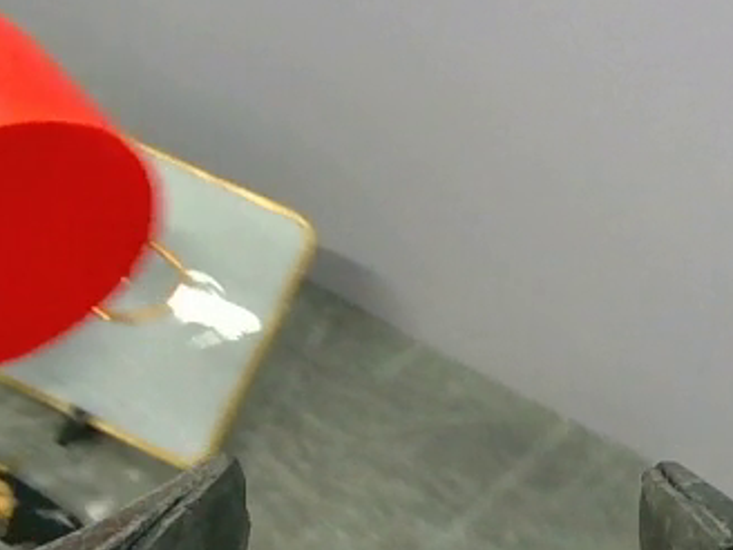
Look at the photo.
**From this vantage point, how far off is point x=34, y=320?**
about 252 mm

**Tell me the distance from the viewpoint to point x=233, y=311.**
about 686 mm

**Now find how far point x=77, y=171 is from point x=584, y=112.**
about 423 mm

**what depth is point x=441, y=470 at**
about 714 mm

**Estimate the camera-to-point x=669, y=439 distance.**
about 717 mm

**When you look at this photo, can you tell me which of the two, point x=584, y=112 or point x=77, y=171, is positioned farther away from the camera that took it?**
point x=584, y=112

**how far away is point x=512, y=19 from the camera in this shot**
about 572 mm

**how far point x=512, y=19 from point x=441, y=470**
about 355 mm

